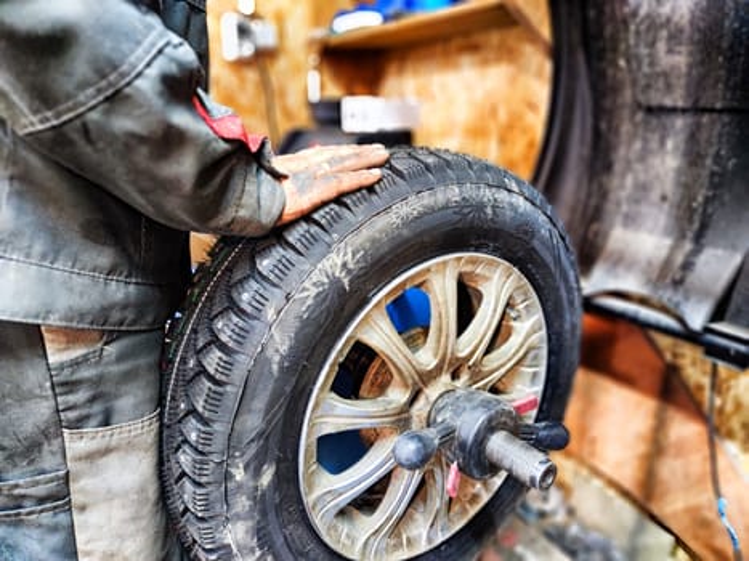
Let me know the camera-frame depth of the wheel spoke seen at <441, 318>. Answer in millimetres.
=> 1050 millimetres or so.
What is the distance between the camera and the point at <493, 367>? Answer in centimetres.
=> Looks like 112.9 centimetres.
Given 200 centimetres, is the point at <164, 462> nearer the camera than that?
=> Yes
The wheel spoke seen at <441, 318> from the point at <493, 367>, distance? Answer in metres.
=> Roughly 0.137 metres.
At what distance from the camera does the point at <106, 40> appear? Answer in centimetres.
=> The camera is 78.5 centimetres from the point at <106, 40>.
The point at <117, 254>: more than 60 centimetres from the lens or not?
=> Yes
